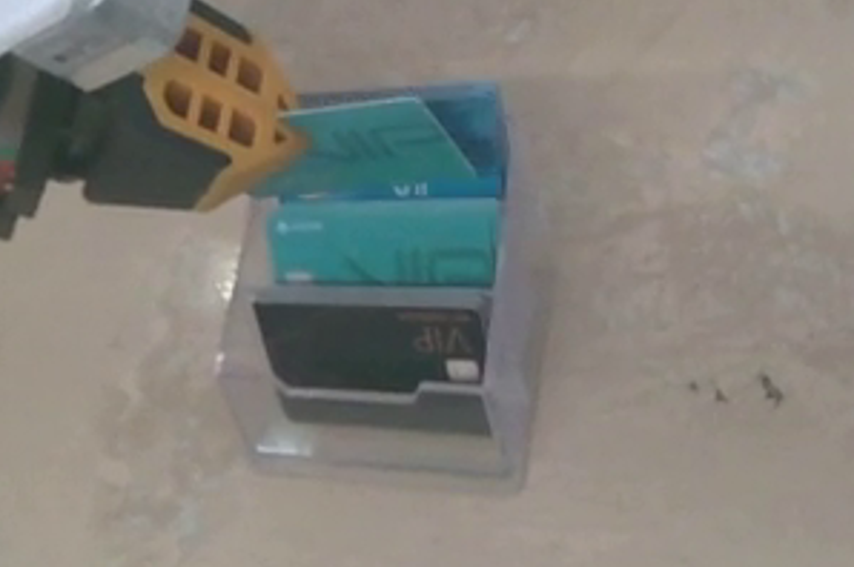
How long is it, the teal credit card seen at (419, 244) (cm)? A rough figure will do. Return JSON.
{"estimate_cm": 9}
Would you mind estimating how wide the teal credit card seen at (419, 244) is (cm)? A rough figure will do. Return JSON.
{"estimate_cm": 3}
